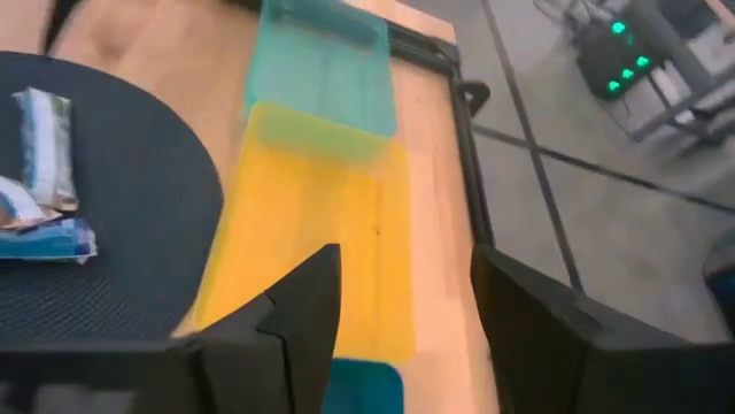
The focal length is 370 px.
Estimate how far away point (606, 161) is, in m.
2.60
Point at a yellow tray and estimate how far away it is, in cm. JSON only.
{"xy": [310, 201], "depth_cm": 44.5}
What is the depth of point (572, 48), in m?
3.46
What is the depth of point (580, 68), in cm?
332.5
